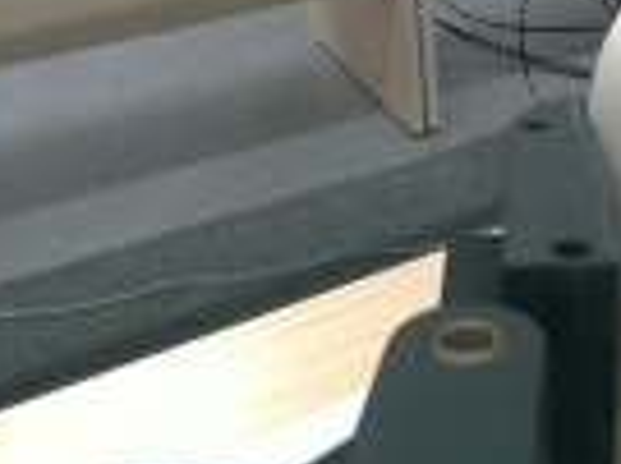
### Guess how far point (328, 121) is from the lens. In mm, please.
The range from the camera to point (328, 121) is 2009 mm.

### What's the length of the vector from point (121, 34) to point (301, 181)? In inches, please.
Taking depth into account, point (121, 34) and point (301, 181) are 16.1 in apart.

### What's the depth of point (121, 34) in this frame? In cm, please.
Measured from the camera, point (121, 34) is 163.3 cm away.

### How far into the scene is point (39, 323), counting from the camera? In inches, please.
Along the camera's viewing axis, point (39, 323) is 63.7 in out.

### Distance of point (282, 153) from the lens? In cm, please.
Relative to the camera, point (282, 153) sits at a depth of 193.2 cm.

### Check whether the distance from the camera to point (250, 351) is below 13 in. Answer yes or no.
No.

